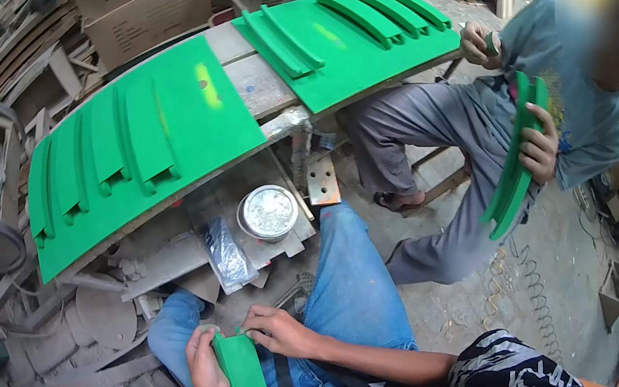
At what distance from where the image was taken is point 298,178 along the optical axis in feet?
2.390

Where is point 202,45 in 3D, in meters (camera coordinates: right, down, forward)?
(-0.273, -0.359, 0.541)

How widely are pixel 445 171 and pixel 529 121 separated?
936 millimetres

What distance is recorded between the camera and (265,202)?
0.635 m

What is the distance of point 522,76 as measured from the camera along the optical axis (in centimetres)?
29.4

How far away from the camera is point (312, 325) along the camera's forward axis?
1.500ft

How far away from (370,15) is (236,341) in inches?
31.02

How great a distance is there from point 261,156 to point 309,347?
585 millimetres

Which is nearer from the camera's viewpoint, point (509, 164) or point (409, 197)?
point (509, 164)

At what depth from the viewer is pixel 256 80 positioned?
0.510 metres

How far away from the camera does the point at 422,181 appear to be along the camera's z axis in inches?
44.62

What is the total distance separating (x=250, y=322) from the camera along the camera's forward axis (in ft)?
1.195

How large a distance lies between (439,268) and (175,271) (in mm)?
697

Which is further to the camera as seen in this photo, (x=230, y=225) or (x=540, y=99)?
(x=230, y=225)

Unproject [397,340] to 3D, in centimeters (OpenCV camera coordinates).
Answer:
(15.3, 26.9, 40.8)

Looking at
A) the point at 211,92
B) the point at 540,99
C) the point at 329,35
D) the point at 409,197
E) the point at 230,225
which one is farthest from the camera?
the point at 409,197

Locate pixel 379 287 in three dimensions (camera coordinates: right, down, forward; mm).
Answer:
(129, 178, 465)

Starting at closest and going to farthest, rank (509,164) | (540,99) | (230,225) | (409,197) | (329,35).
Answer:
(540,99), (509,164), (329,35), (230,225), (409,197)

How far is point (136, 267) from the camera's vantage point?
60.7 centimetres

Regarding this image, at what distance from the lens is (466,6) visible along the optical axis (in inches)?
76.83

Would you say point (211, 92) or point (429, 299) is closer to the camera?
point (211, 92)

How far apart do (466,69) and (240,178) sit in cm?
164.7

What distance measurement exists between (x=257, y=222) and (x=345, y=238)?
209 mm
